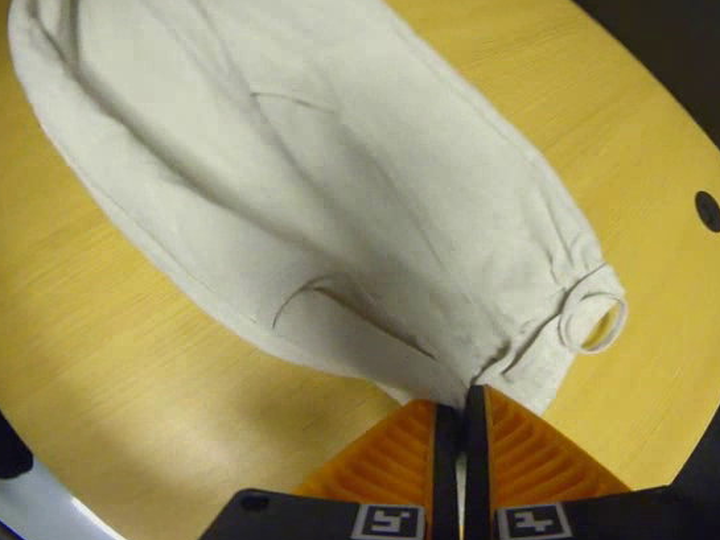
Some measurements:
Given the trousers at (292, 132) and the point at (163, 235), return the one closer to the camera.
the point at (163, 235)
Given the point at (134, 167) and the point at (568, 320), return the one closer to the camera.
the point at (134, 167)
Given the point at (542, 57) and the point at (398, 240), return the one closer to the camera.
the point at (398, 240)
